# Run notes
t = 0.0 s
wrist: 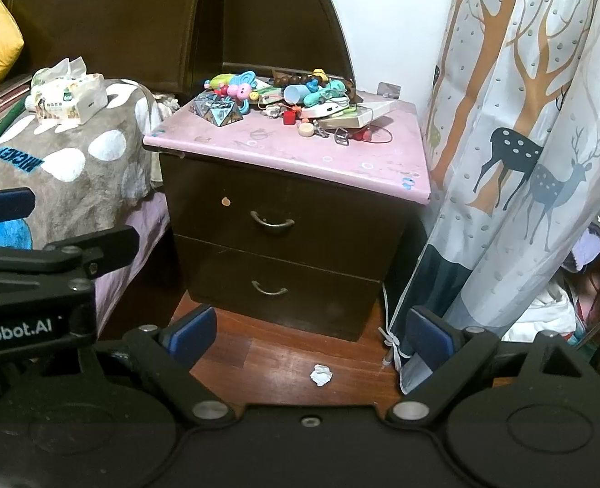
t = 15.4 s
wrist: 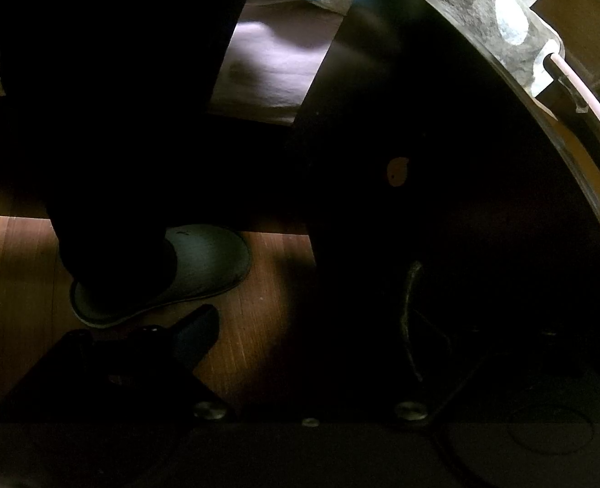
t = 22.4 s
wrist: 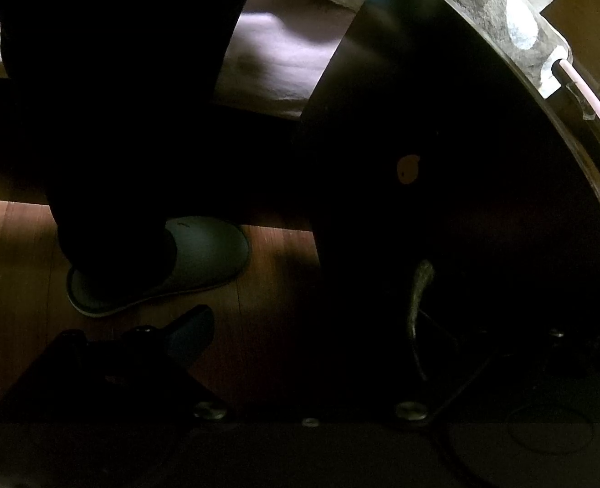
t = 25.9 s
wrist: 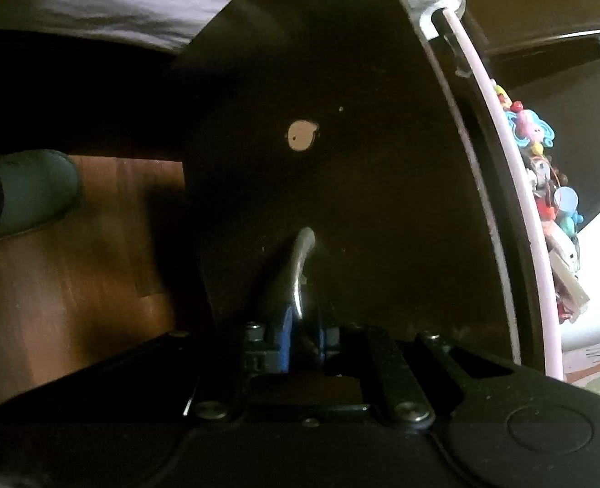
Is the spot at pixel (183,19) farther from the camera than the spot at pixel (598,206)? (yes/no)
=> No
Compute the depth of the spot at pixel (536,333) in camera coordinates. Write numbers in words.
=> Nine inches
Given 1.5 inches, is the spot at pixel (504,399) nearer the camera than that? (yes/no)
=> No
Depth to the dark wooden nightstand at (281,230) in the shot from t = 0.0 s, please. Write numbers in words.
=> Twenty-three inches
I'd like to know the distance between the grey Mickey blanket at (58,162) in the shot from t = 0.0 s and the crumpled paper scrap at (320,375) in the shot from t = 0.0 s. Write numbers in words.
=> Twenty-seven inches
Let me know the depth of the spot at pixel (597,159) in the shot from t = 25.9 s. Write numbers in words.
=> Seventeen inches
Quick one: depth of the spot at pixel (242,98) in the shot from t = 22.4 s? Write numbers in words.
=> Eleven inches
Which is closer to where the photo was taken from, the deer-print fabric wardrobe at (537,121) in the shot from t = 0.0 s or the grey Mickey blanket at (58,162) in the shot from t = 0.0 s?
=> The deer-print fabric wardrobe
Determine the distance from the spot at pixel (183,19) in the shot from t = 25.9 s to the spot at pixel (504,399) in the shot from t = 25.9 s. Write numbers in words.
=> Thirteen inches
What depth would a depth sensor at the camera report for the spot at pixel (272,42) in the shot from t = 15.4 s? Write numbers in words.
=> Ten inches
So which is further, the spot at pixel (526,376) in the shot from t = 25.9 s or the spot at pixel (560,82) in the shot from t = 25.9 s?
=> The spot at pixel (560,82) in the shot from t = 25.9 s
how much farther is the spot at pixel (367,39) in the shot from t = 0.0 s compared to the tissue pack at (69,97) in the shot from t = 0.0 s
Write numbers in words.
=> Eight inches
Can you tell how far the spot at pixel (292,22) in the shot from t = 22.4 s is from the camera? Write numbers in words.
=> Nine inches
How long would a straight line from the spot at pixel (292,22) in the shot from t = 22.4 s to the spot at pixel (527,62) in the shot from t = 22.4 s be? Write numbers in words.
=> Thirteen inches
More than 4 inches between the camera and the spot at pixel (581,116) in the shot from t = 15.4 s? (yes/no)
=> Yes
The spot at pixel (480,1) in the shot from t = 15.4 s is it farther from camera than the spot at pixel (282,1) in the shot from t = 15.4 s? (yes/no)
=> Yes
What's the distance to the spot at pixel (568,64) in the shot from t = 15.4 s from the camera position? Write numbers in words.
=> Fourteen inches
